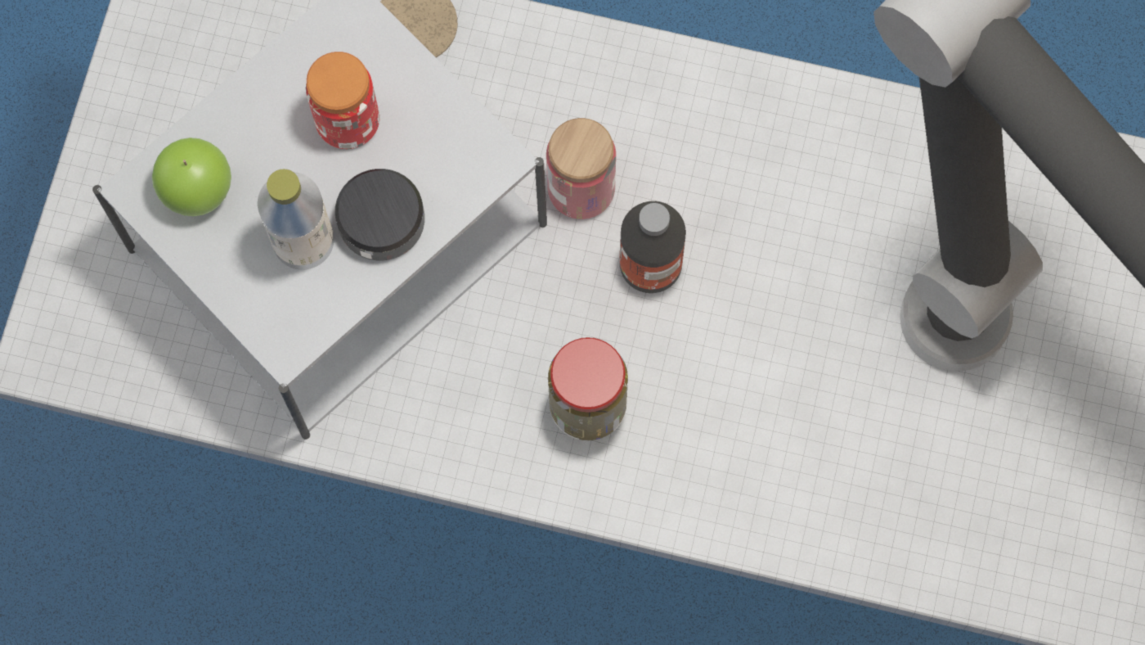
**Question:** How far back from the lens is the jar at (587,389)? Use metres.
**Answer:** 2.39

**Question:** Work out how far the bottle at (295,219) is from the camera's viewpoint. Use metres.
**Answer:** 2.24

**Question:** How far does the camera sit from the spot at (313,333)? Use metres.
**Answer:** 2.35

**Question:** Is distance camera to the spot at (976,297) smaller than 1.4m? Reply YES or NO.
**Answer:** NO

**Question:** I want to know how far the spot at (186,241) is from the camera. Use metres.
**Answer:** 2.37

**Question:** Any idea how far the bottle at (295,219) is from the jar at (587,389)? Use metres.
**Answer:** 0.35

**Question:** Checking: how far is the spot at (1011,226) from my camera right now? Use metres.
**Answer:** 2.36

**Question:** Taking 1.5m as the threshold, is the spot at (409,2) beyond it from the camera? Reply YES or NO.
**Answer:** YES

